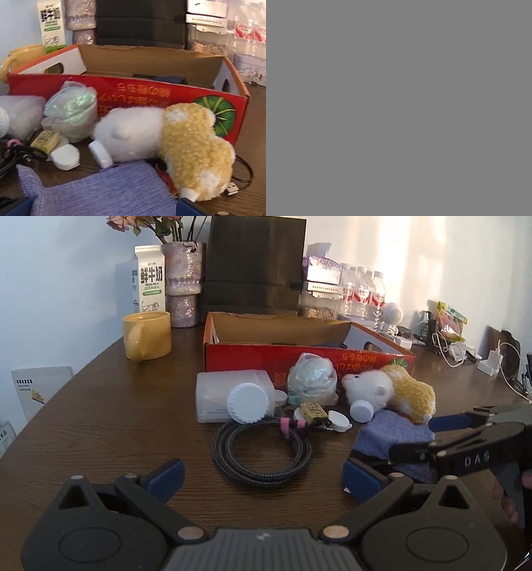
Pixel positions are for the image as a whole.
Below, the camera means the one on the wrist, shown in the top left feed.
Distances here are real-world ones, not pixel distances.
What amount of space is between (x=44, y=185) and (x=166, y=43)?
495mm

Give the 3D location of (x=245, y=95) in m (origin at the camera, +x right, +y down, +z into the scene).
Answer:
(0.123, -0.019, 0.216)

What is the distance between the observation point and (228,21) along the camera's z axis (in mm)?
556

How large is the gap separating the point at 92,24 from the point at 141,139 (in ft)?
1.754

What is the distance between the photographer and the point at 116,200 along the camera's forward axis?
166 millimetres

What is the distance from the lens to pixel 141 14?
56.9 cm

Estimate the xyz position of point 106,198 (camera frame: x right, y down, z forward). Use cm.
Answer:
(-2.1, 7.4, 16.8)

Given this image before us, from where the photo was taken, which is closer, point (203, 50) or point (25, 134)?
point (25, 134)

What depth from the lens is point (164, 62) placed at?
1.469ft

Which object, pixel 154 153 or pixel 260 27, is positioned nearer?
pixel 154 153

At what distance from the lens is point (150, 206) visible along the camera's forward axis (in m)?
0.160

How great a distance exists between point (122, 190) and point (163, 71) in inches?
12.88

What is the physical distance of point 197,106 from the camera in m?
0.210

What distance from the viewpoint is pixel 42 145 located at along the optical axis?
8.19 inches

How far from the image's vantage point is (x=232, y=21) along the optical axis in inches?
21.74

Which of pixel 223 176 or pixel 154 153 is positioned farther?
pixel 154 153

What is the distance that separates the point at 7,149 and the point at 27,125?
0.055m
